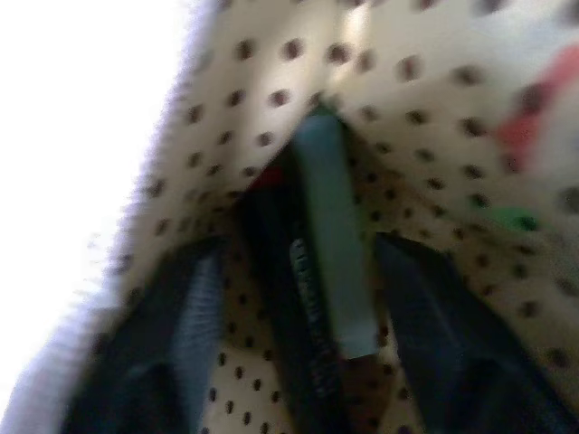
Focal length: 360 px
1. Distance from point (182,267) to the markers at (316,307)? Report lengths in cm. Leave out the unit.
4.7
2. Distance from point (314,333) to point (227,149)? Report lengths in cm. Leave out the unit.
5.9
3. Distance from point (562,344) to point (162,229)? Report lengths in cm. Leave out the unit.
8.4
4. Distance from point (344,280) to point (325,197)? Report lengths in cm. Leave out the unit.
2.5
